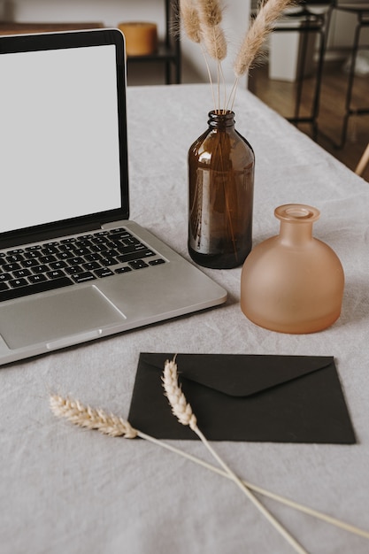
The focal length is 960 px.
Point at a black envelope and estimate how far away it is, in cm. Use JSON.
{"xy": [245, 399], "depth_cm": 78.1}
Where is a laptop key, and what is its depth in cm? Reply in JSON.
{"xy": [135, 256], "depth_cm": 97.7}
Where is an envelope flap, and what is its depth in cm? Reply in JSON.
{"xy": [239, 369], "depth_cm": 81.5}
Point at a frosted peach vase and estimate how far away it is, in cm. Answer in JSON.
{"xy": [293, 277], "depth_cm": 84.1}
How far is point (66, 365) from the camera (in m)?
0.83
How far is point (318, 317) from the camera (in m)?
0.86
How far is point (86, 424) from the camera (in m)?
0.74
